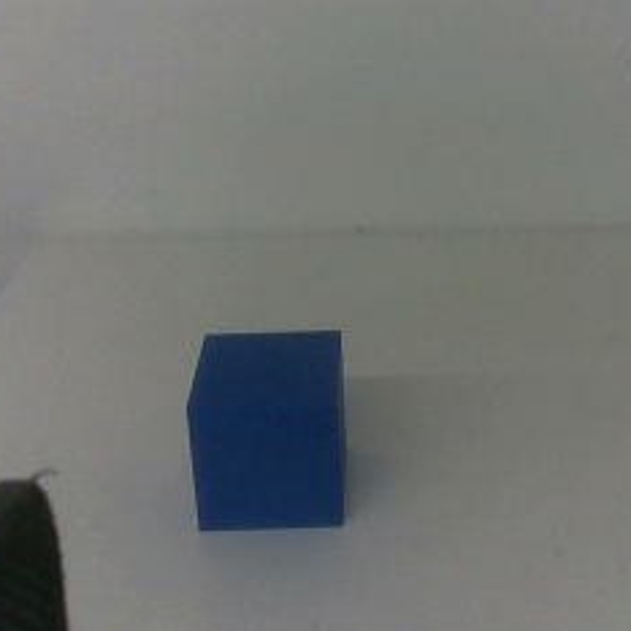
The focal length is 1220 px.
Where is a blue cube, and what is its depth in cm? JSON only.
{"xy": [272, 429], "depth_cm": 40.7}
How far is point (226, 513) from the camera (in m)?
0.423
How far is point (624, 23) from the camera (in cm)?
59.9
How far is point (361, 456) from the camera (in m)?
0.468
